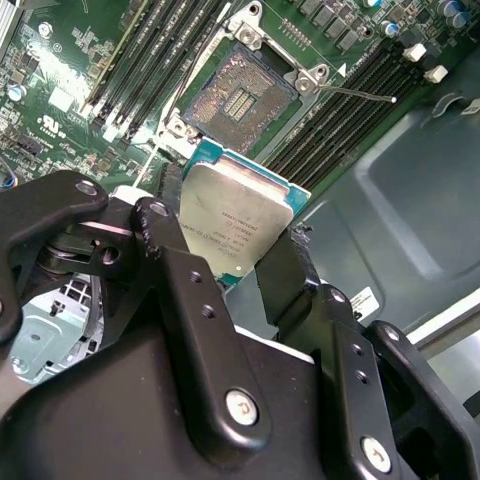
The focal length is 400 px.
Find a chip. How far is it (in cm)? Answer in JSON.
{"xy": [245, 97], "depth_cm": 25.3}
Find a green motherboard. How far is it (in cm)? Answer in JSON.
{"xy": [85, 82], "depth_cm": 25.3}
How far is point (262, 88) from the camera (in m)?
0.250
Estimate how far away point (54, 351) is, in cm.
27.5
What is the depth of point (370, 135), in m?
0.268
